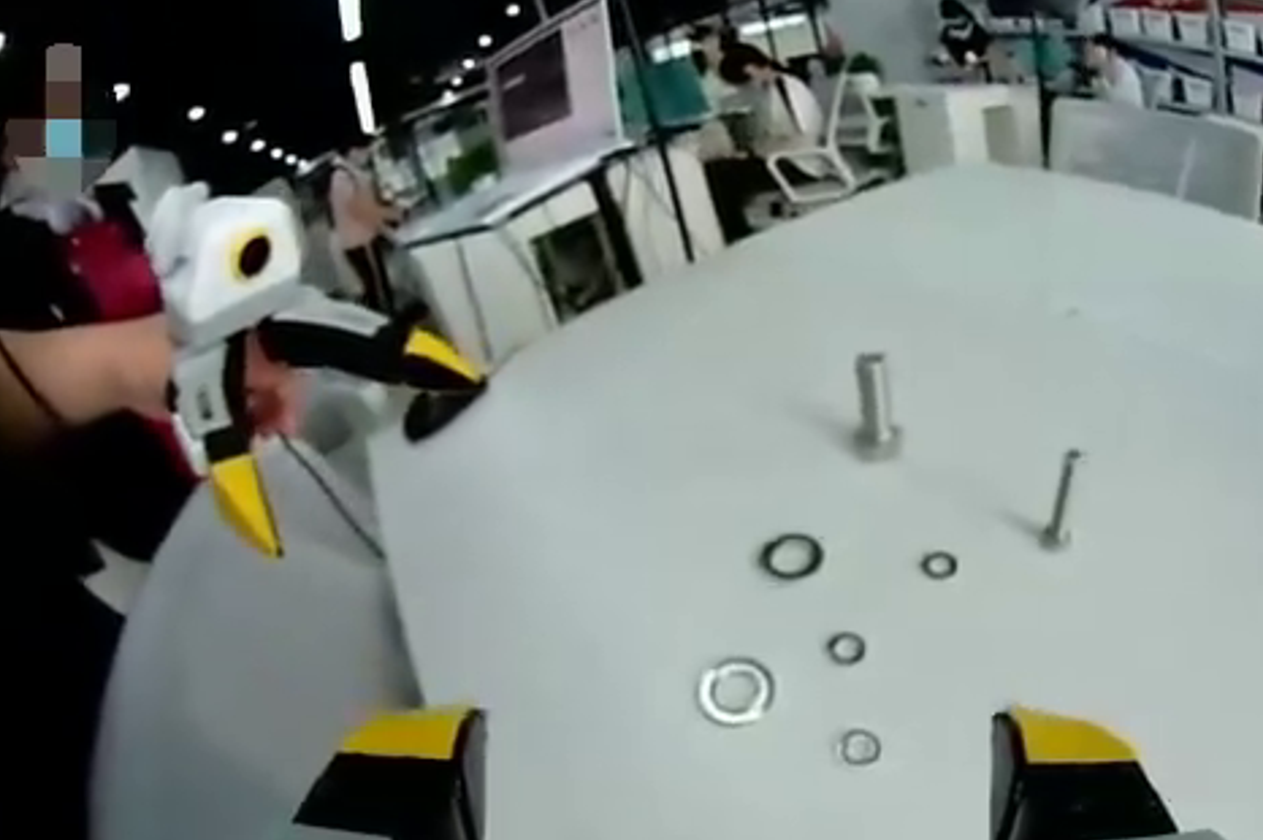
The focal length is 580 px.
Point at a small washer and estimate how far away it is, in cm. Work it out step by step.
Pixel: (735, 692)
Edges: (697, 692), (771, 692)
Span in pixels = 771 − 697 = 74 px
True span ≈ 3.3 cm
Depth = focal length × true span / span in pixels = 580 × 3.3 / 74 = 25.9 cm
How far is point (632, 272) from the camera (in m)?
1.044
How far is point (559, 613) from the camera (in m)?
0.307
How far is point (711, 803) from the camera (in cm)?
20.5
